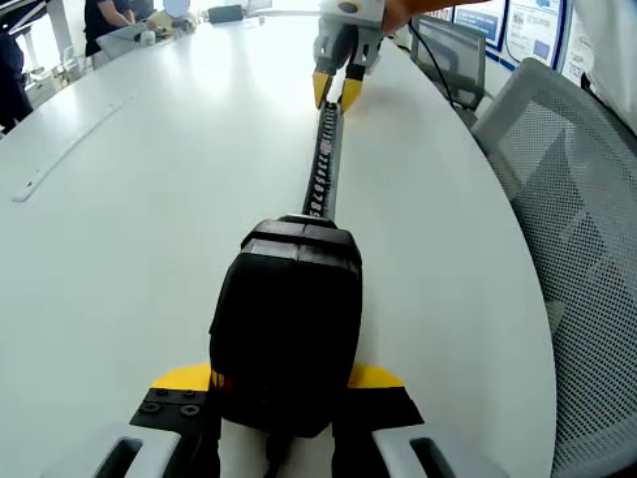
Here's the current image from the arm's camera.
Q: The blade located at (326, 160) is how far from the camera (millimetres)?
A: 244 millimetres
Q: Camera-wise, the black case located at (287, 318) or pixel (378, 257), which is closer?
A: The black case located at (287, 318)
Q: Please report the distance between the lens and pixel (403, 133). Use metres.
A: 0.316 metres
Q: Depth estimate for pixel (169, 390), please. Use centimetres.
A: 7.7 centimetres
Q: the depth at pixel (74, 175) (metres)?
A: 0.241 metres
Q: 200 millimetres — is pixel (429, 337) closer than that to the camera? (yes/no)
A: Yes
